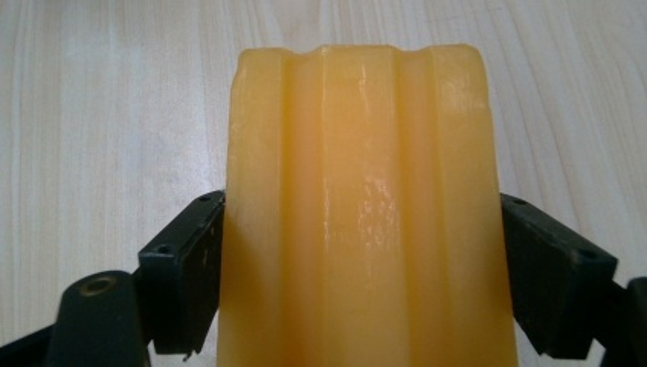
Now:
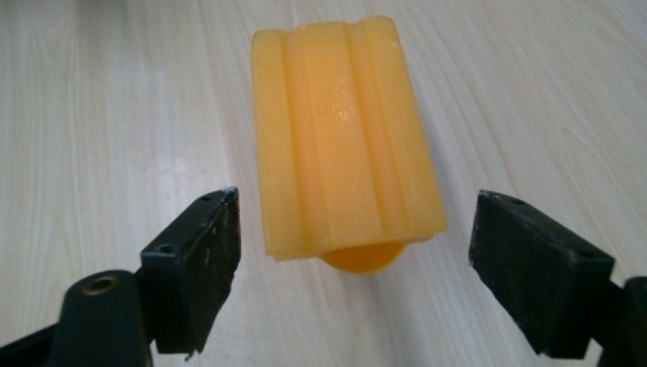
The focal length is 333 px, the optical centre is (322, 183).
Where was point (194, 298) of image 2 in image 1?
on the gripper
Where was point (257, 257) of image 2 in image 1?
hidden
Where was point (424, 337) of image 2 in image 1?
out of view
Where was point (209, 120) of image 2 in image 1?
[192, 127]
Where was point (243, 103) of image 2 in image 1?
hidden
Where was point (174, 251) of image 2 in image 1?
on the gripper
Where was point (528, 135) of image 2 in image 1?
[619, 205]
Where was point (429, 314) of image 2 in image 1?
out of view
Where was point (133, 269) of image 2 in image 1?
hidden
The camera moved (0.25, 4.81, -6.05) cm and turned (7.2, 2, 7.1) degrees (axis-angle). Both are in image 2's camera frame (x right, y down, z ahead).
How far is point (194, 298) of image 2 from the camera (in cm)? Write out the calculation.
In image 1: it moves with the camera, so can't triangulate
Depth: about 6.8 cm
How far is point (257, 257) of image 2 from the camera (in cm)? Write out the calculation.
In image 1: hidden, so can't triangulate
Depth: about 21.0 cm
